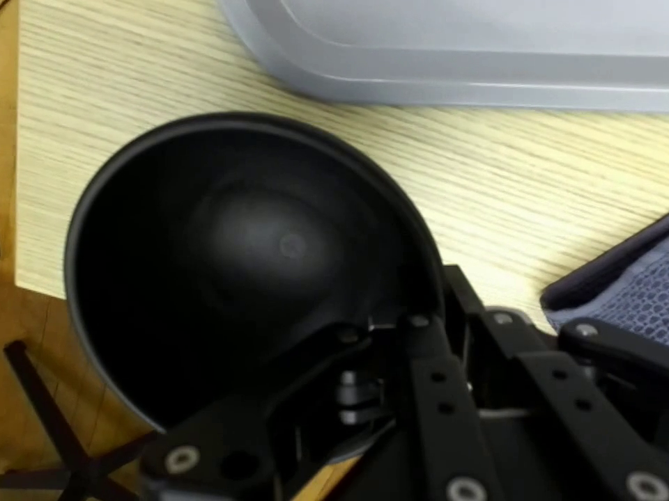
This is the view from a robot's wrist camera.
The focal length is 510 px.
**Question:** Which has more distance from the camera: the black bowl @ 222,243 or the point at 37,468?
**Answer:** the point at 37,468

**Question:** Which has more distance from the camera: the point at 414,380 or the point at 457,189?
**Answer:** the point at 457,189

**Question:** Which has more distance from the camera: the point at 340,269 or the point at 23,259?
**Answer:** the point at 23,259

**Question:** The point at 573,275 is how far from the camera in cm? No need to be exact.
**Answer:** 26 centimetres

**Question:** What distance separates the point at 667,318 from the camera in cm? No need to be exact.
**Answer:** 25 centimetres

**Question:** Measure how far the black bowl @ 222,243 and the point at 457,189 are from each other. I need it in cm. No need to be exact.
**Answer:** 12 centimetres

